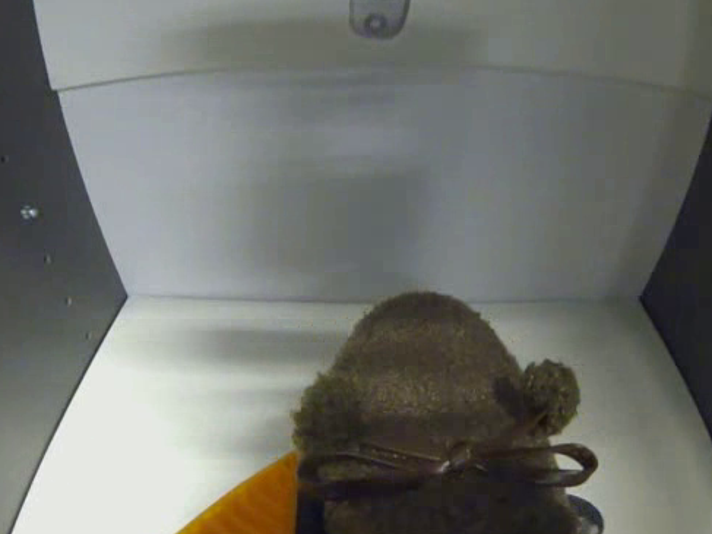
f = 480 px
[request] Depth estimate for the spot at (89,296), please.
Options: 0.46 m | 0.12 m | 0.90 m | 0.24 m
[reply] 0.24 m
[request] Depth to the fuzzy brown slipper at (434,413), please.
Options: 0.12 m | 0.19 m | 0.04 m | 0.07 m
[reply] 0.12 m
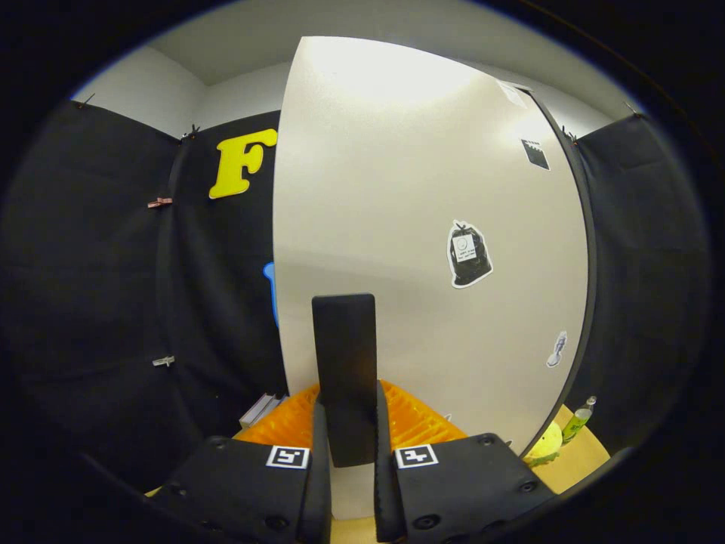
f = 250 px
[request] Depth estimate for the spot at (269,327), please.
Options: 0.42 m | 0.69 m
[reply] 0.69 m
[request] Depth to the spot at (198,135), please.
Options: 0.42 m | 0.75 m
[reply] 0.75 m
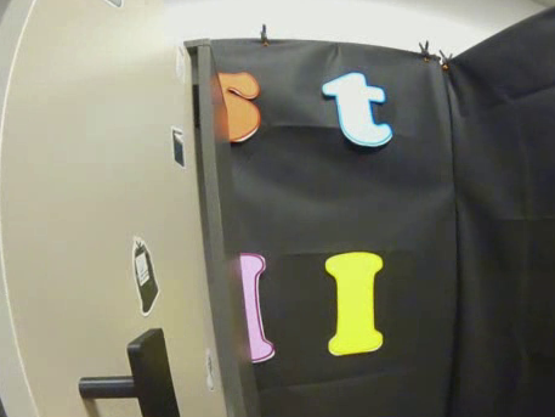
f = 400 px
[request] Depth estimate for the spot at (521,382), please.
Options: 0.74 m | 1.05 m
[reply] 0.74 m
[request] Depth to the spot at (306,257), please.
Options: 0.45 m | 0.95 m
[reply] 0.95 m
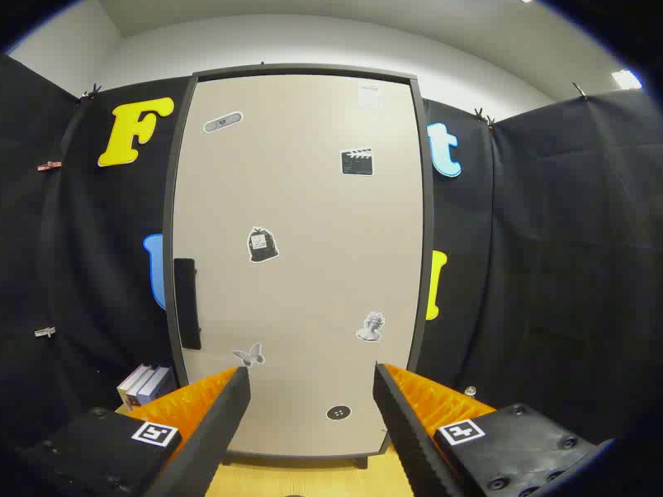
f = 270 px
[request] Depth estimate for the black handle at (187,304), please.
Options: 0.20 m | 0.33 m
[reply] 0.33 m
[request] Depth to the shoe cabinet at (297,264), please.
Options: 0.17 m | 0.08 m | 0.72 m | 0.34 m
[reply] 0.34 m
